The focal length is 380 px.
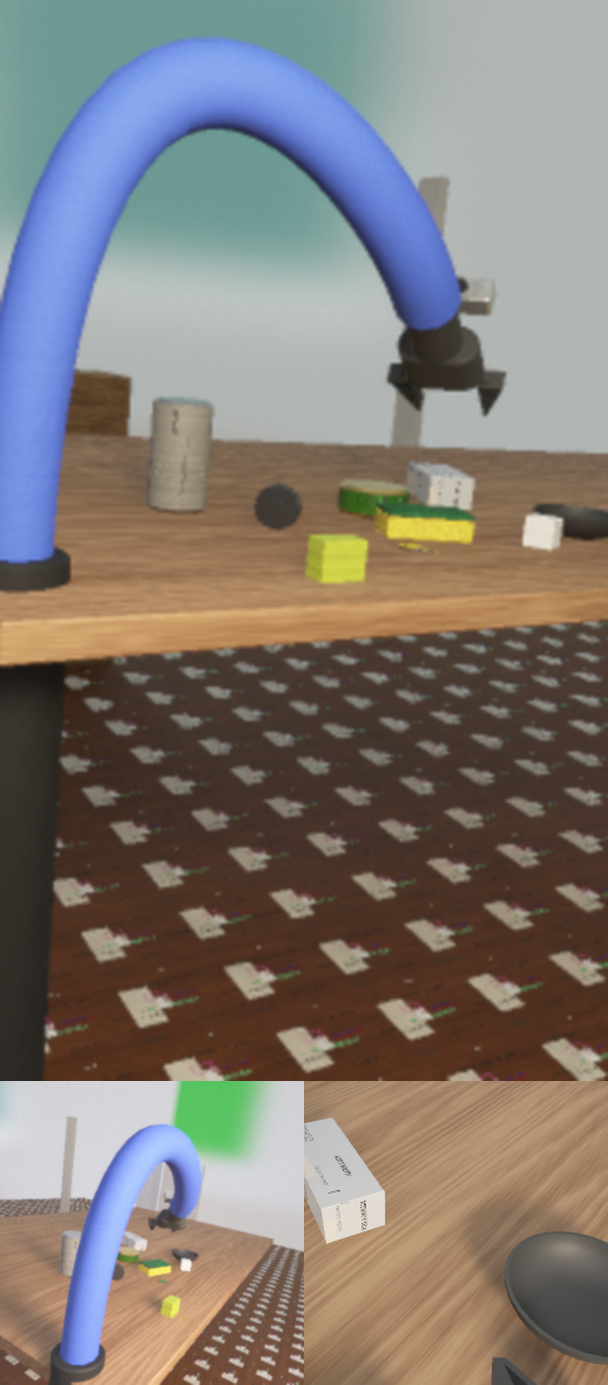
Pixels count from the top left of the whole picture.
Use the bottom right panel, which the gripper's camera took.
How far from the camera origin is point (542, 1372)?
27.1 cm

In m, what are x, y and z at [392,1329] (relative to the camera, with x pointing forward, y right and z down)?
(0.275, -0.046, 0.069)

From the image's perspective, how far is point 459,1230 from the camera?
354mm

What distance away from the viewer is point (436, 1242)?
0.340 meters

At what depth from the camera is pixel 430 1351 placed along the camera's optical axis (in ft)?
0.880

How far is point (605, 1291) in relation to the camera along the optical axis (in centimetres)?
32.0

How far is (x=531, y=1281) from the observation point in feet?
1.038

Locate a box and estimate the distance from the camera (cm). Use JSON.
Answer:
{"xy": [334, 1180], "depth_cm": 31.9}

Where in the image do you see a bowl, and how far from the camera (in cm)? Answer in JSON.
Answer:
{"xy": [587, 1298], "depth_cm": 31.5}

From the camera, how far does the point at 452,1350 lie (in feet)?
0.891

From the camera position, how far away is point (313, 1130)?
0.371 meters
